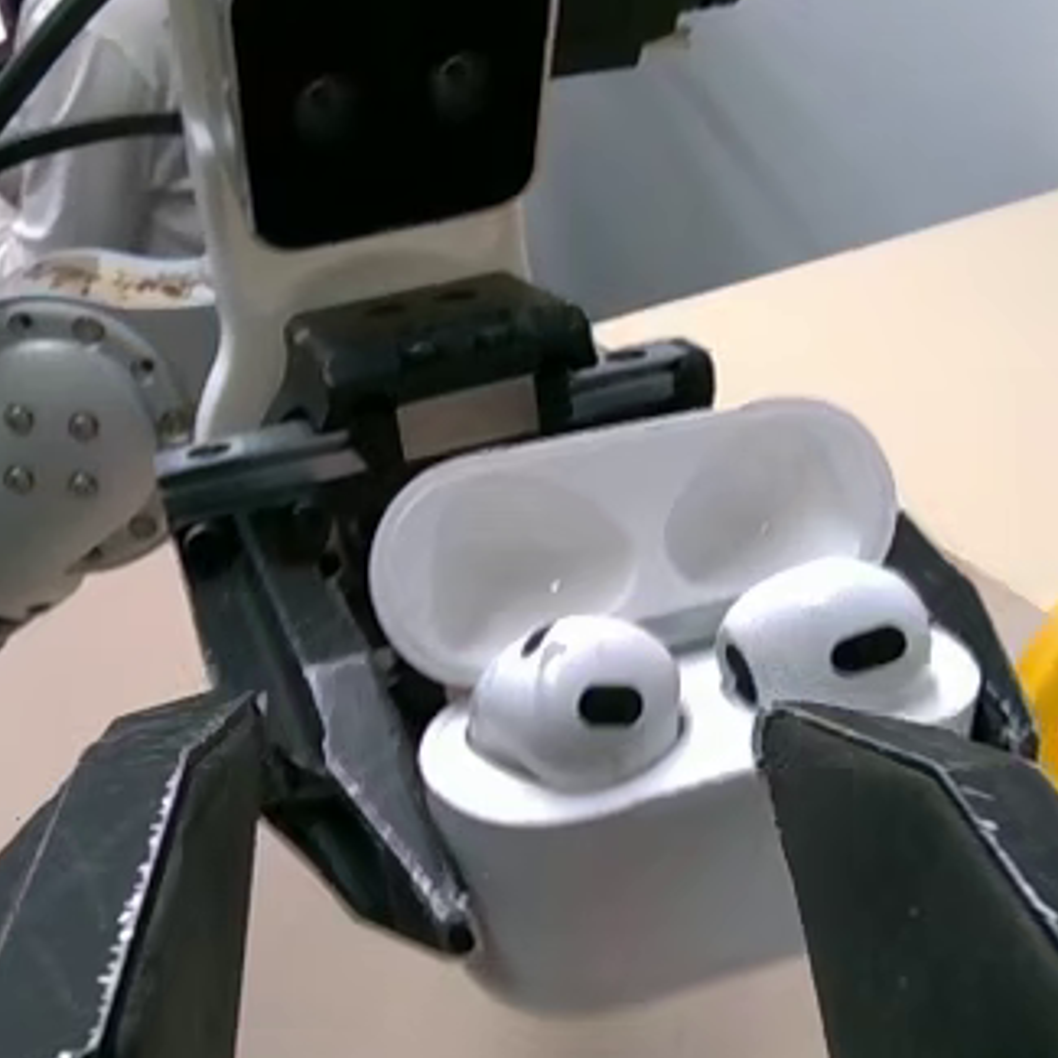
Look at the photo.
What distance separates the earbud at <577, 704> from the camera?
~106 millimetres

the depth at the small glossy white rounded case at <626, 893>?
~114 millimetres

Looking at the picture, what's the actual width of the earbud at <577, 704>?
~18 millimetres

